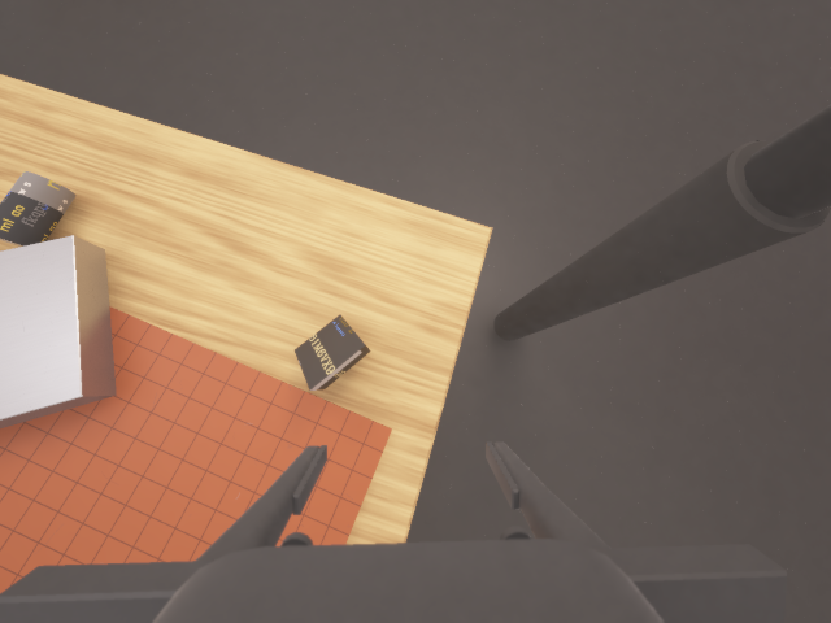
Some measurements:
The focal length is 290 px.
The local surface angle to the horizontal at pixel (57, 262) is 0°.
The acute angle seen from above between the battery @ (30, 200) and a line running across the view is 74°.
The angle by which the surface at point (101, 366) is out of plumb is 0°.
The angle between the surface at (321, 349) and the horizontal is 44°.
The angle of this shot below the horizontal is 76°.
